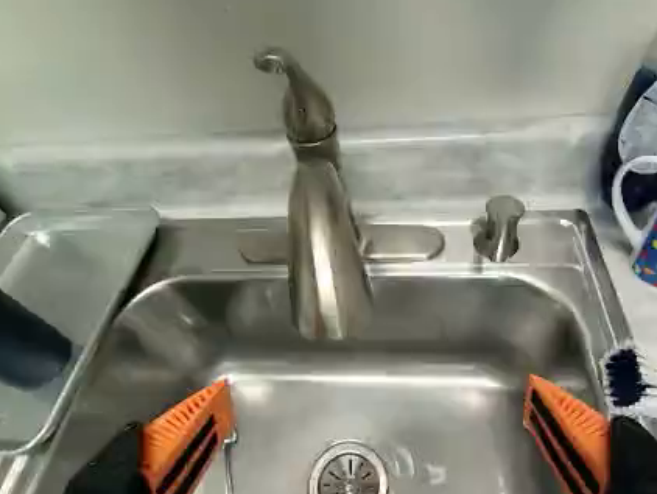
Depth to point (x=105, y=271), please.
It's roughly 20.6 in from the lens.

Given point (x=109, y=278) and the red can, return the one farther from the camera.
I can't find the red can in this picture.

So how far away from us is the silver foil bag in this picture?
I don't see a silver foil bag.

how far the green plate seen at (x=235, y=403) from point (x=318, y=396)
I don't see a green plate.

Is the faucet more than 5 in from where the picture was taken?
Yes

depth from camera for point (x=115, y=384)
Depth: 18.5 in.

